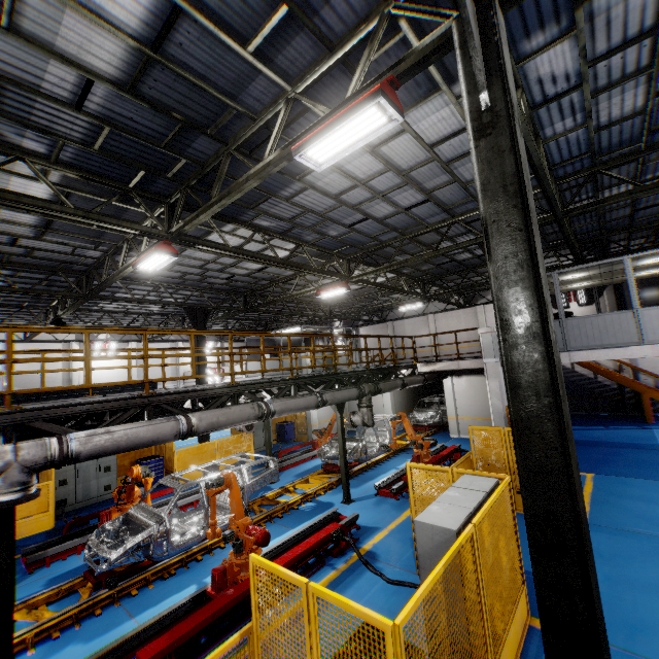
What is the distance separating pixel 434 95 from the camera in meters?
5.96

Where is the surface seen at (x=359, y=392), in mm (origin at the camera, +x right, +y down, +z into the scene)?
(1019, 2125, 11055)

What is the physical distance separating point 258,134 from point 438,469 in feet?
25.0

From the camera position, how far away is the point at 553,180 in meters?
8.92

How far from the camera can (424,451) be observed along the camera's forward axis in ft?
42.5

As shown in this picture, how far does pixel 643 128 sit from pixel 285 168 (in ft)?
26.8

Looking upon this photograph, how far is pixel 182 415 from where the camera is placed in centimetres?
670

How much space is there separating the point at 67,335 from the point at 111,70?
86.3 feet

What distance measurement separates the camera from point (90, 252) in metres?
11.7

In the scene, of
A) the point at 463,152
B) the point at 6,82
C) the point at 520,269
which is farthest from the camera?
the point at 463,152

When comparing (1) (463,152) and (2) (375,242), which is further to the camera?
(2) (375,242)

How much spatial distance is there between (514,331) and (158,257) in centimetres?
877

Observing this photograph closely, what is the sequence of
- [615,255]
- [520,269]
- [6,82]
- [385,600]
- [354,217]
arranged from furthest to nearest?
1. [615,255]
2. [354,217]
3. [385,600]
4. [6,82]
5. [520,269]

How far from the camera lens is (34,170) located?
6.59 m

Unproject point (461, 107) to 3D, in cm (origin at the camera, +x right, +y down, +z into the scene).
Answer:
(255, -428, 636)

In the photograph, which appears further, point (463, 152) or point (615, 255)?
point (615, 255)

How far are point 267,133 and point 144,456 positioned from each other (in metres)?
14.6

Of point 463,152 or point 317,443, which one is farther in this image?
point 317,443

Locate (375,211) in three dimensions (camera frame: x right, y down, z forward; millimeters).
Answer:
(1460, -3757, 10500)

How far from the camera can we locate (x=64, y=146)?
256 inches

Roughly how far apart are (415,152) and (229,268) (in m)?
9.67

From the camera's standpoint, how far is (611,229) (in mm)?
14109

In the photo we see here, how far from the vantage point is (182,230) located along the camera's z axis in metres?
7.97
